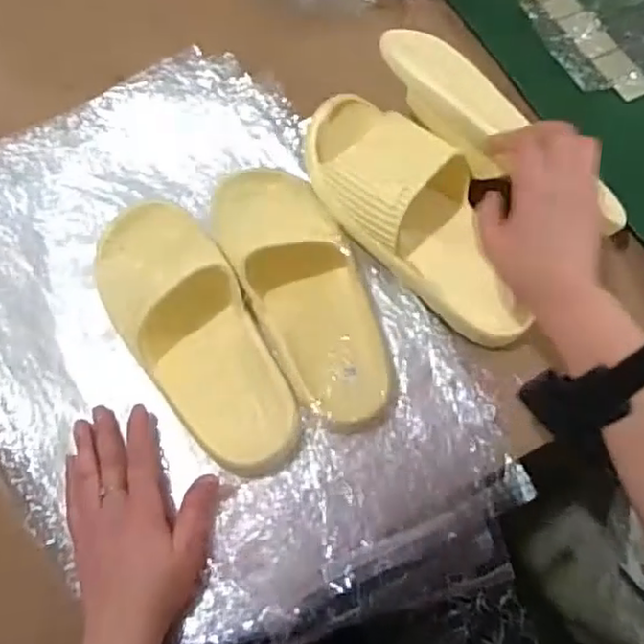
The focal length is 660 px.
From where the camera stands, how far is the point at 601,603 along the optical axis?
0.68 m

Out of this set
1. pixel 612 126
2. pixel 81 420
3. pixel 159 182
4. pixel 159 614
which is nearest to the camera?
pixel 159 614

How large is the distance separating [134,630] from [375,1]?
662 mm

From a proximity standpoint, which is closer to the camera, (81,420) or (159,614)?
(159,614)

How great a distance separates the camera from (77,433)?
1.723 ft

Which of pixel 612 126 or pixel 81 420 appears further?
pixel 612 126

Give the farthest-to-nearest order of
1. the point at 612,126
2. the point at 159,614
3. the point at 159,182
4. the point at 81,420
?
the point at 612,126 → the point at 159,182 → the point at 81,420 → the point at 159,614

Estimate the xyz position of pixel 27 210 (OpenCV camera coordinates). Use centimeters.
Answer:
(-26.4, -10.0, 59.3)

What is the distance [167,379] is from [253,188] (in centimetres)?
18.8

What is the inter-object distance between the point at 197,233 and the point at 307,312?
0.12 m

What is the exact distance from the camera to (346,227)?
563 mm

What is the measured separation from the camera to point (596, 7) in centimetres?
73.1

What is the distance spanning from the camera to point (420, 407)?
21.47 inches

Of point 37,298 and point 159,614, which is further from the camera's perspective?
point 37,298

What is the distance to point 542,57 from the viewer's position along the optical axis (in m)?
0.70

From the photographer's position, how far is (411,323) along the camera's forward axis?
0.57 meters

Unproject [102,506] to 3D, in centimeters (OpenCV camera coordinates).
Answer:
(-16.3, 13.7, 49.0)

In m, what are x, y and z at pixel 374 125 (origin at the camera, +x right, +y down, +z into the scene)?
(0.046, -0.173, 0.581)

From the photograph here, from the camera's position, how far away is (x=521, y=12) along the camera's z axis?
0.72 m

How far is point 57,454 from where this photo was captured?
1.726ft

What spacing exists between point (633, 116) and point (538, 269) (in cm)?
30.4

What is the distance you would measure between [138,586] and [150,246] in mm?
272

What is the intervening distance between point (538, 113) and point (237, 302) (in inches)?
14.92
